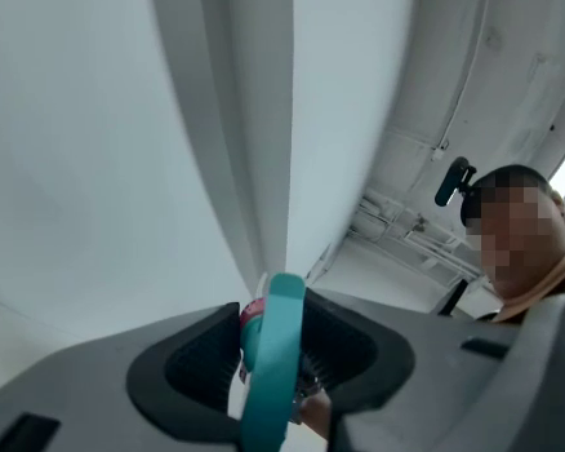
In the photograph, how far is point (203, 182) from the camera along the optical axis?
1.435 ft

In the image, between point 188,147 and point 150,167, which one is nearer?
point 150,167

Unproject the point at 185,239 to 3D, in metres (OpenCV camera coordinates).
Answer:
(-0.260, 0.042, 0.490)

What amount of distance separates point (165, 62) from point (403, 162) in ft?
6.698

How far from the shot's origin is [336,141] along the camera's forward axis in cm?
58.0

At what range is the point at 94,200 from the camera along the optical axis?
24.9 cm

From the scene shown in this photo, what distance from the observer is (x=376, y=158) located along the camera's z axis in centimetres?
167.1

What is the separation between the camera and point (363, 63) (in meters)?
0.449

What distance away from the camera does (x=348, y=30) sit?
0.300 m

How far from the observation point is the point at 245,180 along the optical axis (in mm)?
567

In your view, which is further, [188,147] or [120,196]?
[188,147]

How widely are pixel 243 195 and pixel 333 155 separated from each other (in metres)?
0.336

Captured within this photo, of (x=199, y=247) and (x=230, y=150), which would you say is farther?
(x=199, y=247)

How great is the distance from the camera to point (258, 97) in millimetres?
337

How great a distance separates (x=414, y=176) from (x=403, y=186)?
0.596ft

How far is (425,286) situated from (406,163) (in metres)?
1.813

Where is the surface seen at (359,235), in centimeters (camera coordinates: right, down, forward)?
(111.7, 15.7, 279.4)

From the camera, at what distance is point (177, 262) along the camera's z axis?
0.516 m

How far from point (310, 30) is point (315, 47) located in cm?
3.6

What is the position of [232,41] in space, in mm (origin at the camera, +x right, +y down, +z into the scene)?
(-92, -357, 271)

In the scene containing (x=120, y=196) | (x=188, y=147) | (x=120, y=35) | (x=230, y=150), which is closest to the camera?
(x=120, y=35)

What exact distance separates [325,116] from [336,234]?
1.493 metres

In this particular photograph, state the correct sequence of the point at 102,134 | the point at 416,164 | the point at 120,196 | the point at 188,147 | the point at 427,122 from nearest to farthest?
the point at 102,134 < the point at 120,196 < the point at 188,147 < the point at 427,122 < the point at 416,164
